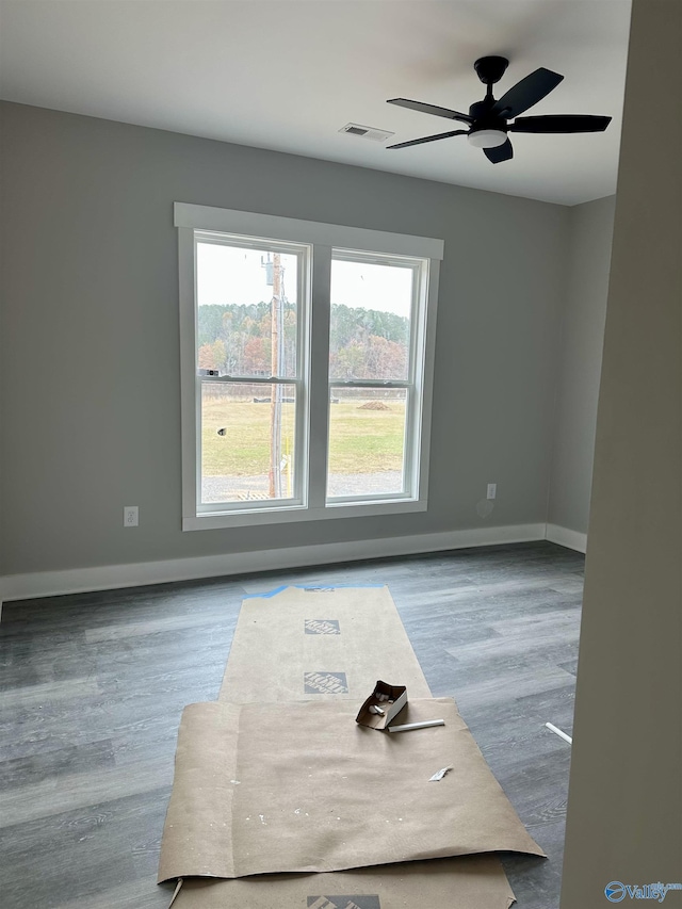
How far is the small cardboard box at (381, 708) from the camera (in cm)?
238.1
